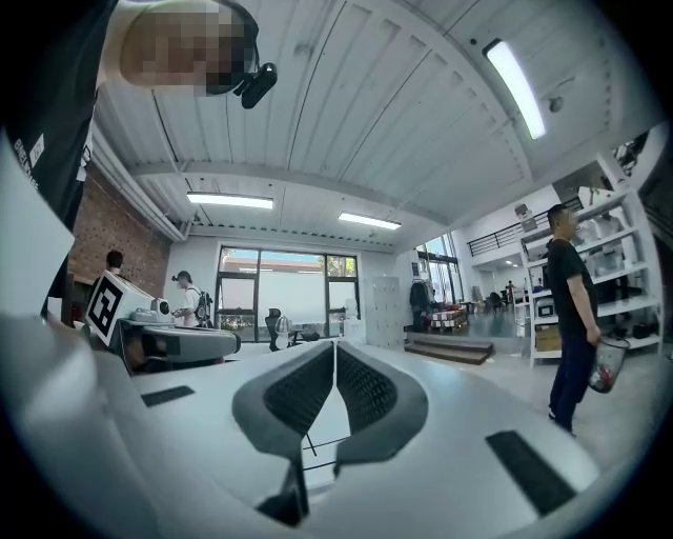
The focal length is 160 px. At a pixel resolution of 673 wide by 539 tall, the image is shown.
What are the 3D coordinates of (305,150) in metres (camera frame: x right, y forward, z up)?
(-0.372, 1.555, 1.322)

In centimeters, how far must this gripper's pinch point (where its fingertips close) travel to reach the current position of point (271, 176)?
214.7

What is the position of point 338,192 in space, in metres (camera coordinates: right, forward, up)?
(0.001, 2.051, 1.008)

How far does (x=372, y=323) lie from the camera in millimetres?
3521

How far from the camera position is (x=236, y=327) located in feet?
9.745

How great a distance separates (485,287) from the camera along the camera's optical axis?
5.045m

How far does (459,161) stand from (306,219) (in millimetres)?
2726

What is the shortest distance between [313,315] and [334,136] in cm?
347.7

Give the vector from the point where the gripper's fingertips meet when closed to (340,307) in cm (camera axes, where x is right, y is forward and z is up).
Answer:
(6.2, 387.7, -103.0)

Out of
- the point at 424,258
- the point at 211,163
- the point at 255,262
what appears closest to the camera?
the point at 211,163

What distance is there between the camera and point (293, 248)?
3741mm

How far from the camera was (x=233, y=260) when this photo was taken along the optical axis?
3.276 metres

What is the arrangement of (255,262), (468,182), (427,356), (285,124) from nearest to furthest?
(285,124)
(468,182)
(427,356)
(255,262)

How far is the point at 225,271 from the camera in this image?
3.154 m

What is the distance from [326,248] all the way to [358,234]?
87.2cm

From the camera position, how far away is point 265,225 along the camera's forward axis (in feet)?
10.445

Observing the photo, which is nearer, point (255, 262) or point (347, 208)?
point (347, 208)

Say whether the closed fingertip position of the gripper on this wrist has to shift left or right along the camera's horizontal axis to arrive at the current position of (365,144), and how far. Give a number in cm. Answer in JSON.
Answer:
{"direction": "right", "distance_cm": 31.4}

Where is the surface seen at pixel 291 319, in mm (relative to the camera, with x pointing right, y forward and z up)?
(-1067, 3472, -1241)

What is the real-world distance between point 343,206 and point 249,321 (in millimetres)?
3078

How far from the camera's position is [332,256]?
4.251 meters

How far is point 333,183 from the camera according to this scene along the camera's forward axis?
2.054m

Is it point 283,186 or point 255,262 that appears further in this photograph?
point 255,262

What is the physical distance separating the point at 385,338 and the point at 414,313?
4.793ft

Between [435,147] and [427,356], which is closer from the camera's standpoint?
[435,147]

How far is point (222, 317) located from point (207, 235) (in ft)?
6.010

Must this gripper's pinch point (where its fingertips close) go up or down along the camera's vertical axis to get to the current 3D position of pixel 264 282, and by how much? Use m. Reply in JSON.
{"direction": "down", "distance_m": 0.336}
